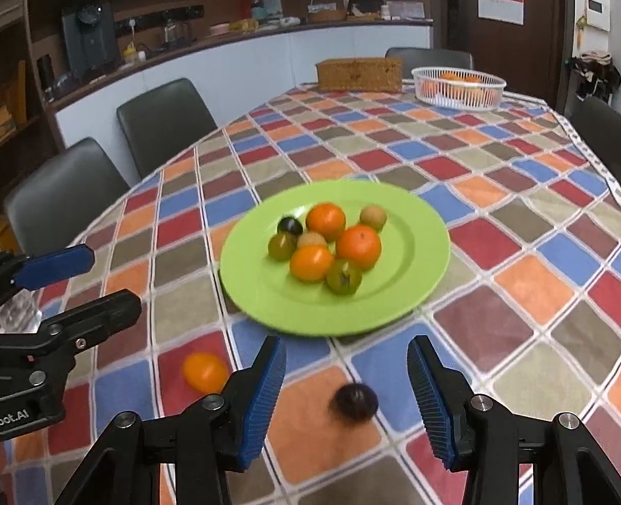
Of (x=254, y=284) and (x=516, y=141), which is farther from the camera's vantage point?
(x=516, y=141)

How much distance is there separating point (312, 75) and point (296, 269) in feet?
6.341

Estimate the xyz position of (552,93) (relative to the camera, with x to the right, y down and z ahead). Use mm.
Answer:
(1661, -1151, 1484)

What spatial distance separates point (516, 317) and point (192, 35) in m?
1.974

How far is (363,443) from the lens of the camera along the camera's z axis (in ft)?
0.546

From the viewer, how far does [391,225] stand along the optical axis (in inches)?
12.42

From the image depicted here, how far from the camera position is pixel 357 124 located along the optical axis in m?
0.596

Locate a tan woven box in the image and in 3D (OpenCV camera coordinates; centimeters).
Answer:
(359, 75), at (12.9, -51.8, 80.0)

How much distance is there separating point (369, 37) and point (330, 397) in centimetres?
194.2

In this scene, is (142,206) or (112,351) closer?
(112,351)

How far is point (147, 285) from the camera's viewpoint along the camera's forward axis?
313 mm

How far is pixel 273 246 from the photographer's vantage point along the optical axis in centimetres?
29.1

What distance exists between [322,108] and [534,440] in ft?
2.579

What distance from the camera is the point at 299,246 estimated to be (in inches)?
10.96

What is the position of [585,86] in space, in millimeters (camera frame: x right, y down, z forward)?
(1608, -1035, 1116)

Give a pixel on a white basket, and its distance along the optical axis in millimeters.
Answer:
(457,87), 629 millimeters

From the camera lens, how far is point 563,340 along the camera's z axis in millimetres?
183

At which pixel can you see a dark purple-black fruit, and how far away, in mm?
(354, 403), 170 mm

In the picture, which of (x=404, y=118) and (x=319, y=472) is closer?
(x=319, y=472)

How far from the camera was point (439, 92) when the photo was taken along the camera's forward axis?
0.672 meters
